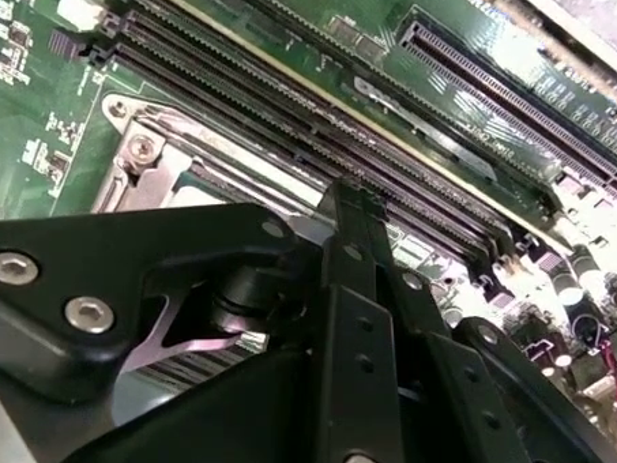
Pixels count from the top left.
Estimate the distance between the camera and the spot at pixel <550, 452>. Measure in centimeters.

9cm

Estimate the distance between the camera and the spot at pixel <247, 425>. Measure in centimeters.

7cm

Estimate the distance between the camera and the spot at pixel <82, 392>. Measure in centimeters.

7cm

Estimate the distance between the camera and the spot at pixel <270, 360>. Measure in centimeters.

8cm

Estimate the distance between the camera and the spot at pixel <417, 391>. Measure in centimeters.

9cm

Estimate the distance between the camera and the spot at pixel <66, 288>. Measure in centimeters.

7cm

